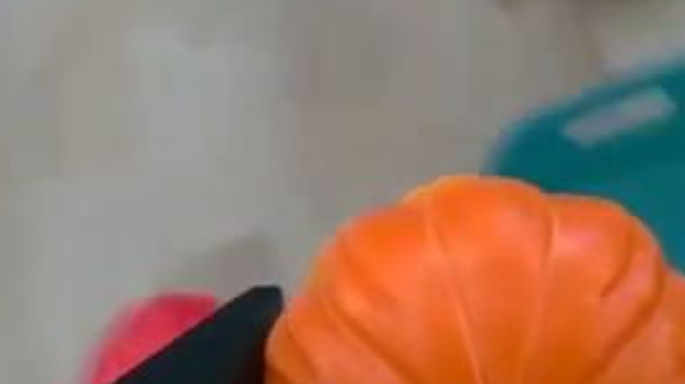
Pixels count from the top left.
How far off is pixel (82, 296) from whoever took this picture? (in inches) No need to be exact.
Answer:
12 in
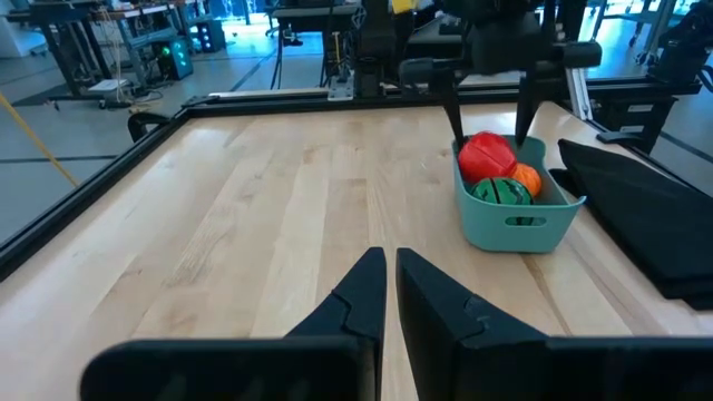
How far off is pixel (573, 247) from whoever took this picture? (in inches) No need to be exact.
Answer:
13 in
